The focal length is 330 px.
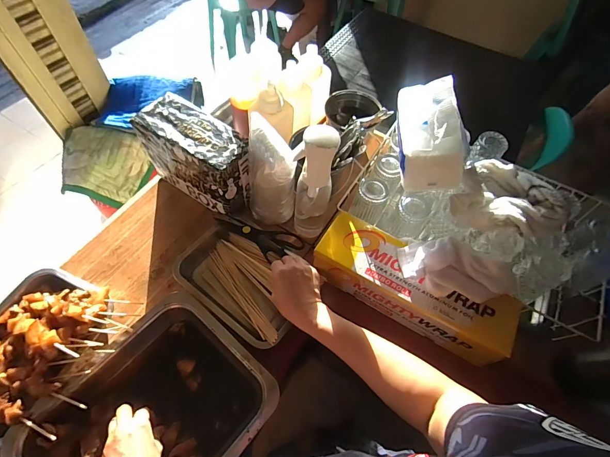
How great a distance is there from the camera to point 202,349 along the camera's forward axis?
0.59 m

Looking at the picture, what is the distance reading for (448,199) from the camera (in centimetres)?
59.0

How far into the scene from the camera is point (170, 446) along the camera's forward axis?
511 mm

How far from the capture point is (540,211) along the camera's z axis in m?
0.55

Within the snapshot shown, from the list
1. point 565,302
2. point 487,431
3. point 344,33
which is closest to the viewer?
point 487,431

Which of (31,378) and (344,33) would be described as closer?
(31,378)

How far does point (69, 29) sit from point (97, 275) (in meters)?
0.99

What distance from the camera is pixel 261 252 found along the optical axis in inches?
26.34

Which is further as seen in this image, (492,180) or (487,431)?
(492,180)

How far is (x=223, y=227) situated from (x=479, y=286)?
50.1cm

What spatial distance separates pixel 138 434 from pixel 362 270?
1.367ft

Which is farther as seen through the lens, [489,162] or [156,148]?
[156,148]

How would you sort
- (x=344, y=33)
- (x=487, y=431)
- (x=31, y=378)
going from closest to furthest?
(x=487, y=431) → (x=31, y=378) → (x=344, y=33)

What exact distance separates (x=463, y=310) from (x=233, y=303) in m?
0.41

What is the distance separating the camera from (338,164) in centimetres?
67.1

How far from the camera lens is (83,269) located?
66.5cm

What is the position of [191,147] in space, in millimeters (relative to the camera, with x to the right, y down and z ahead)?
(-217, -155, 622)

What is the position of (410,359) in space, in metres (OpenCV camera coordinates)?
(0.140, 0.174, 0.435)

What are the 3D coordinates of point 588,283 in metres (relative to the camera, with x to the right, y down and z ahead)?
(0.520, 0.101, 0.600)

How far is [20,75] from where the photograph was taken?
41.30 inches

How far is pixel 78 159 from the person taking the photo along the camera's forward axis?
1169 mm

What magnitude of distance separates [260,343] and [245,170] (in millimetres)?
333

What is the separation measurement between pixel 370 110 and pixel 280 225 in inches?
14.28
